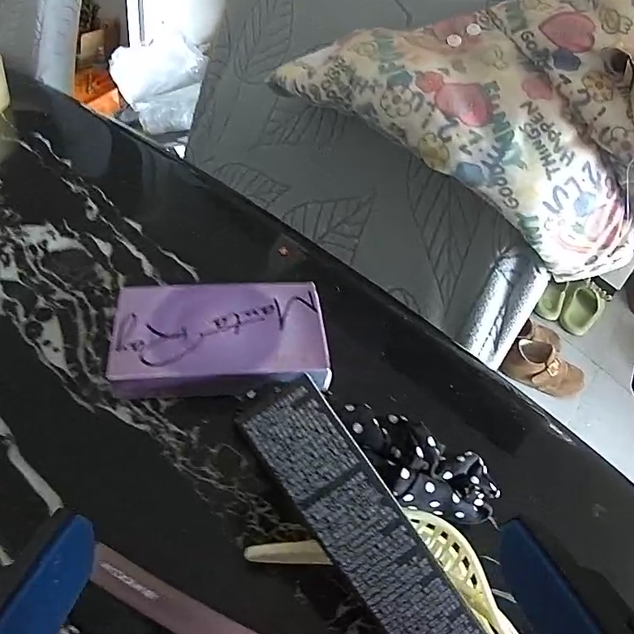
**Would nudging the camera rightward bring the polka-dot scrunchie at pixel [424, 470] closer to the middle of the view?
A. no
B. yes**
B.

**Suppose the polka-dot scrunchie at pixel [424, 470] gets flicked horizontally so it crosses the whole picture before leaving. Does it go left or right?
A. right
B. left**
B.

